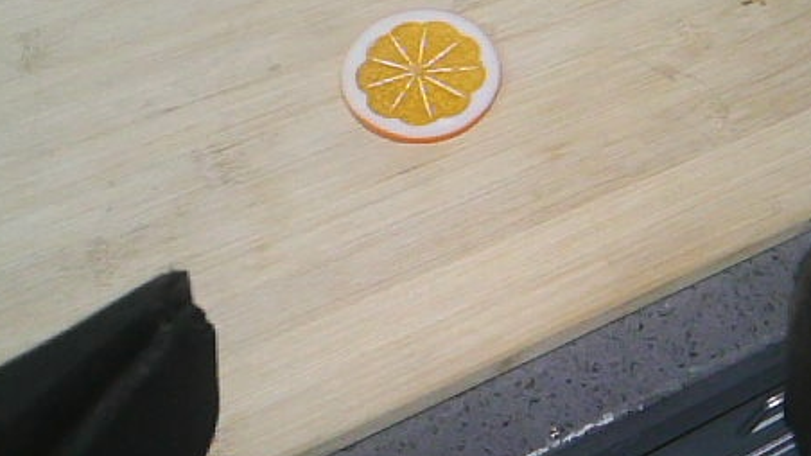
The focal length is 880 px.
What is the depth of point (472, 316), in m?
0.272
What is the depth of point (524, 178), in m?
0.299
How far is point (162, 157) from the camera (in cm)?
29.7
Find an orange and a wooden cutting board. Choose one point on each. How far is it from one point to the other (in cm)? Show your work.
Orange: at (424, 69), depth ≈ 31.7 cm
Wooden cutting board: at (149, 122), depth ≈ 30.4 cm
Gap in the image plane ≈ 9.5 cm
Depth gap = 31.7 - 30.4 = 1.3 cm
Straight-line distance = sqrt(gap in the image plane^2 + depth gap^2) = sqrt(9.5^2 + 1.3^2) = 9.6 cm
